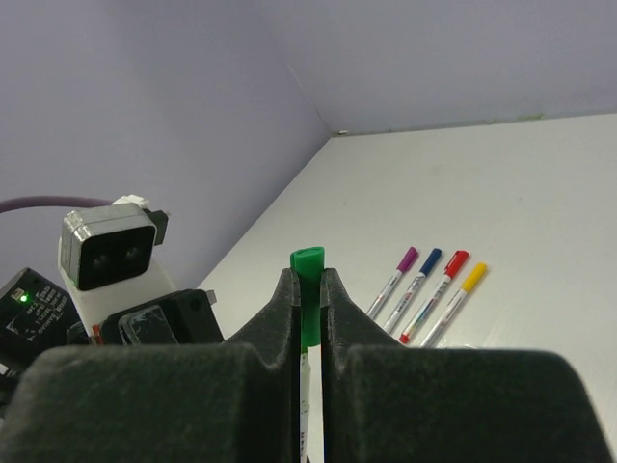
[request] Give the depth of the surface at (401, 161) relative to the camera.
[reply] ~71.5 centimetres
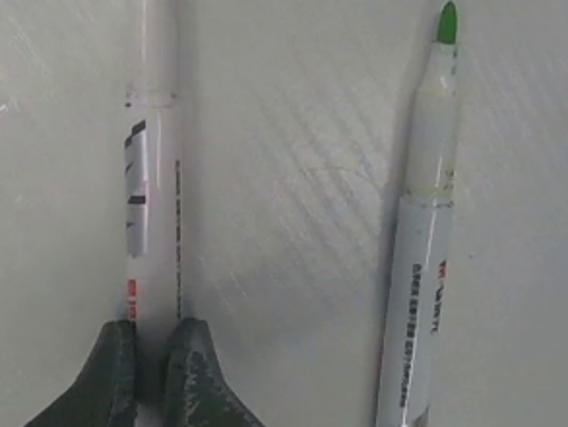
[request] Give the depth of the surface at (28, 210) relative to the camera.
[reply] ~13.1 centimetres
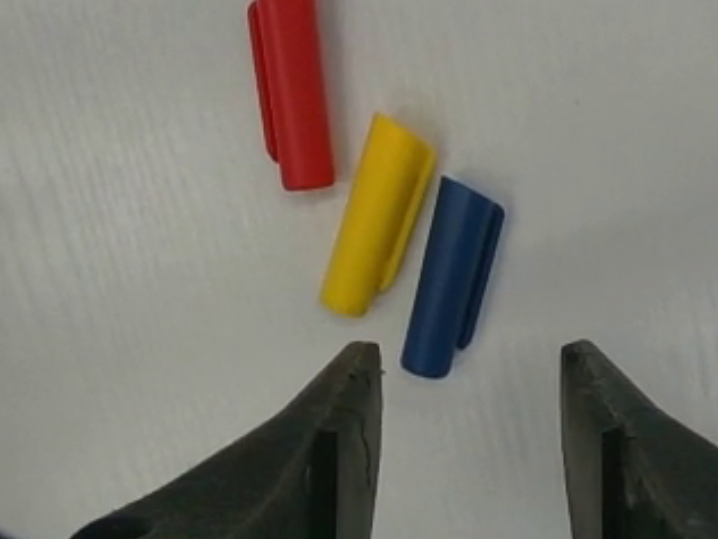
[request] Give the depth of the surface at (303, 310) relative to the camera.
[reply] ~19.7 centimetres
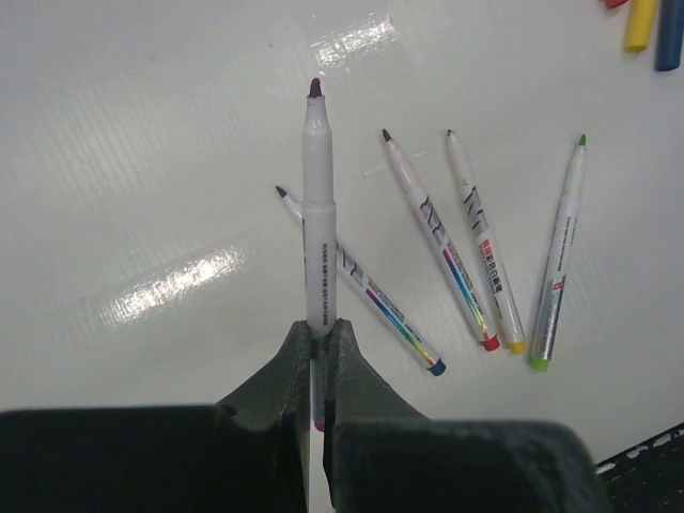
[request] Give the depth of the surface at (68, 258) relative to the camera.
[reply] ~21.4 centimetres
